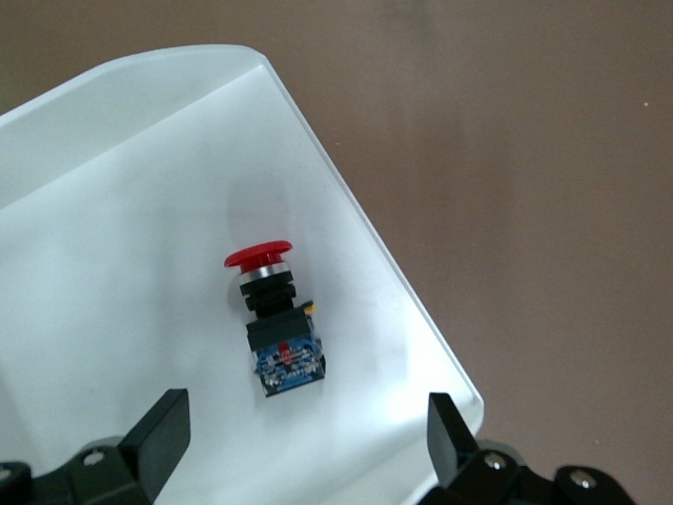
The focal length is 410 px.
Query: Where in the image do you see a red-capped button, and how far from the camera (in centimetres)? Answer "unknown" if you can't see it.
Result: [277, 315], 21.7 cm
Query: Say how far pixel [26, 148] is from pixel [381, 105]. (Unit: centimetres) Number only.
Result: 29.7
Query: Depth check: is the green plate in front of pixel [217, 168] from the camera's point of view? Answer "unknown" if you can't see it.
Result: unknown
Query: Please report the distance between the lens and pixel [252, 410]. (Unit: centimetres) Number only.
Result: 23.7
